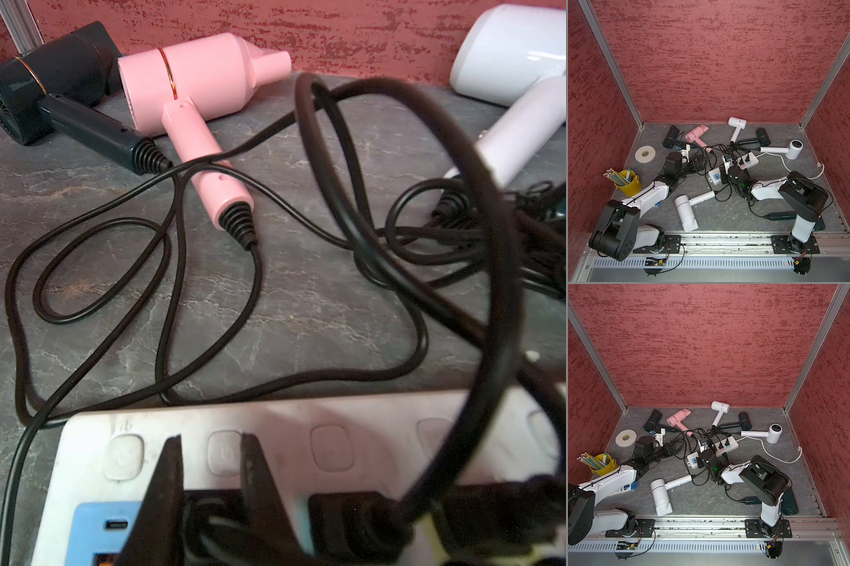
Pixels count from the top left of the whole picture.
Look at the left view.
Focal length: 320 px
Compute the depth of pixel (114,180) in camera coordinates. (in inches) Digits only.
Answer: 10.3
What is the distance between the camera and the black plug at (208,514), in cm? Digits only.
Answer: 6.6
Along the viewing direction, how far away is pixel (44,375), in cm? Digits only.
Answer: 16.1
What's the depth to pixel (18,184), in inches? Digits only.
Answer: 10.0
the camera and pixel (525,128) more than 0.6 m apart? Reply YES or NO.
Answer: NO.
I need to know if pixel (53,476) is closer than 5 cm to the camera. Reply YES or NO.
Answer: NO.
